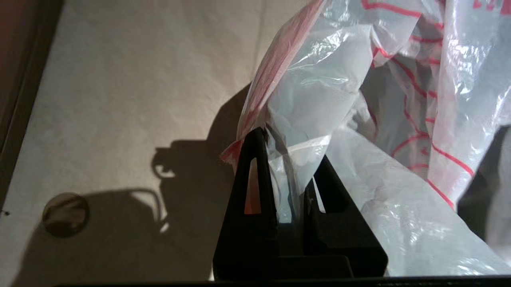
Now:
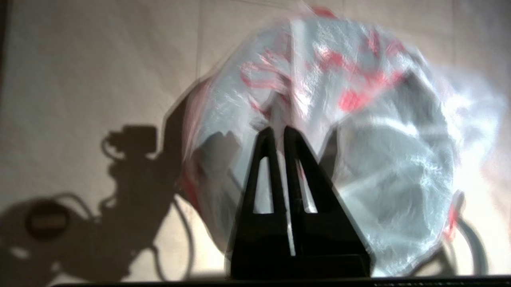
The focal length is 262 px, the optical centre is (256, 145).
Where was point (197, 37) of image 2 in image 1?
[258, 20]
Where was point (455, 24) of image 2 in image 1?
out of view
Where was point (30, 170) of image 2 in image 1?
[60, 153]
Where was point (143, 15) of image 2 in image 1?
out of view
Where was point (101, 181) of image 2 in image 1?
[131, 176]
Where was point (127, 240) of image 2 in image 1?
[149, 251]
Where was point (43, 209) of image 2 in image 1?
[65, 199]
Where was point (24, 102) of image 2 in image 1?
[66, 79]
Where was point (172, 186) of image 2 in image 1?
[210, 191]
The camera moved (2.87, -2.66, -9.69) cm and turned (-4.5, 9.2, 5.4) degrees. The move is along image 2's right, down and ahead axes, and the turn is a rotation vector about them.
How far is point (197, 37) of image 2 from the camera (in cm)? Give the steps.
Match in image 1: (258, 20)
Lens distortion: small
Corrected for the turn = (258, 20) rotated by (4.5, -9.2, -5.4) degrees = (201, -6)
Parallax in y = -6 - 37 = -43 px
Pixels from centre = -6 - 145 = -151 px
Depth = (focal length · move down - pixels from centre · move ahead) / parallax = (262 · (-2.66) - (-151) · (-9.69)) / (-43) = (-696.92 - 1463.19) / (-43) = -2160.11 / (-43) = 50.2 cm
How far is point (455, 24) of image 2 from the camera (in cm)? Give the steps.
Match in image 1: out of view, so can't triangulate
Estimated depth ≈ 63.3 cm
